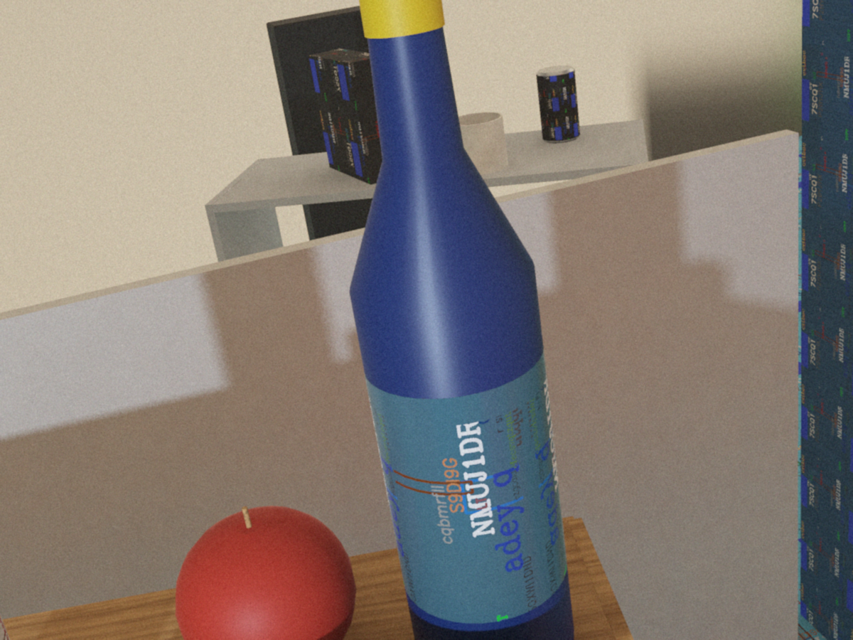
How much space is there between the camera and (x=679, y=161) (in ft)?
3.31

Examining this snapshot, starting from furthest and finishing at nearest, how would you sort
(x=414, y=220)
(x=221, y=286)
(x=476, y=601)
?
1. (x=221, y=286)
2. (x=476, y=601)
3. (x=414, y=220)

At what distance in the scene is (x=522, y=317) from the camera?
393 millimetres

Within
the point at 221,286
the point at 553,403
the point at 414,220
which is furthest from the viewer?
the point at 553,403

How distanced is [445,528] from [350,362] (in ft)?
1.86

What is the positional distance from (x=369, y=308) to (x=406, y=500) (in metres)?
0.09

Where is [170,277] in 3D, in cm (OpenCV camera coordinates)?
(-22.9, -3.8, 90.4)

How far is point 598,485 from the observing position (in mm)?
1118

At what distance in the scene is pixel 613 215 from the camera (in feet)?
3.31

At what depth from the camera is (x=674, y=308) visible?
1.07 m

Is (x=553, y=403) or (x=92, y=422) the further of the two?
(x=553, y=403)

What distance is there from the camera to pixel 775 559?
1.24 metres

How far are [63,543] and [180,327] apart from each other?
23.9 centimetres

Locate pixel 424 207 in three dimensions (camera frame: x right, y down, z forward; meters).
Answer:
(-0.001, -0.042, 0.377)

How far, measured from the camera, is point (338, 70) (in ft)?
5.40

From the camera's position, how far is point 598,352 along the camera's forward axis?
41.65 inches

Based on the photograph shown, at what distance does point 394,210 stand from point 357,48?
7.496 feet

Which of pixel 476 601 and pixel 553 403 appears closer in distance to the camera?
pixel 476 601

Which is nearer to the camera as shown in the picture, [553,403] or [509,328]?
[509,328]

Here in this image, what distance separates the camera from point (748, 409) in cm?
114.5

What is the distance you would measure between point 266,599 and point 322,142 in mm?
2271

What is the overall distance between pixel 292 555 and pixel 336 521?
0.60m

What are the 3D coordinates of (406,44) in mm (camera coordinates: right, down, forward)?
(-7, -98, 361)
